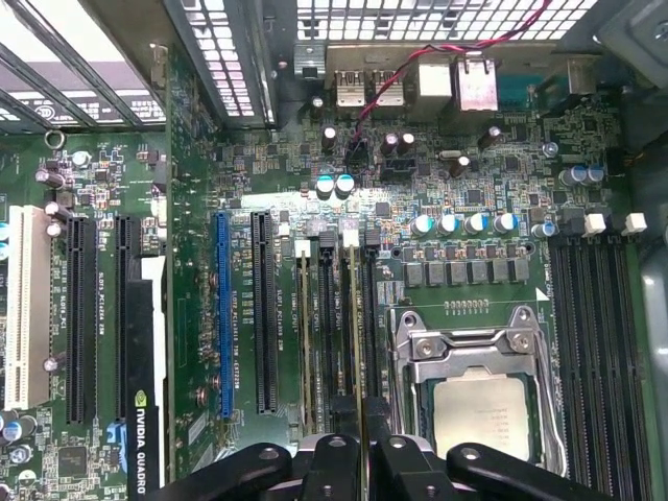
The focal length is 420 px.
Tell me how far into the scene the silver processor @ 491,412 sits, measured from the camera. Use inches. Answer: 7.3in.
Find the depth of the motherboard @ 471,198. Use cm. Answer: 20.3cm.
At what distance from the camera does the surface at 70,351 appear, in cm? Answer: 17.8cm.
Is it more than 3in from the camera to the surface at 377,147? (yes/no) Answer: Yes.
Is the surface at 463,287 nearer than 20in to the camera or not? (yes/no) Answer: Yes.
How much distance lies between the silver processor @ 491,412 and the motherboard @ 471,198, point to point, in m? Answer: 0.101m.
